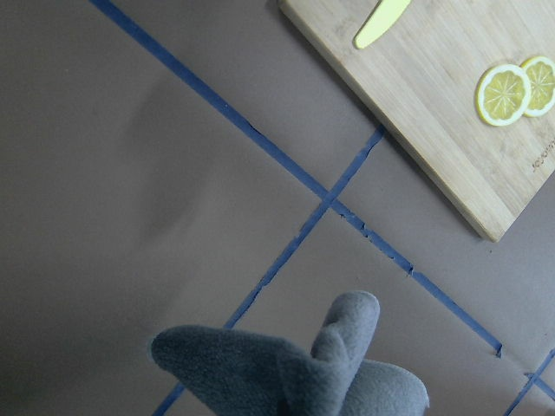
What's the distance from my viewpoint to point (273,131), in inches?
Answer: 13.6in, roughly.
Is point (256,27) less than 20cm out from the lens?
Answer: No
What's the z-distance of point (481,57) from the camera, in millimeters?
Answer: Close to 378mm.
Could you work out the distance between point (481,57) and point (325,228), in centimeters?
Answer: Straight line: 21.8cm.
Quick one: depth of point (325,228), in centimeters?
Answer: Somewhere near 37.9cm.
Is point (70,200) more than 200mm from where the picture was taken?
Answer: Yes
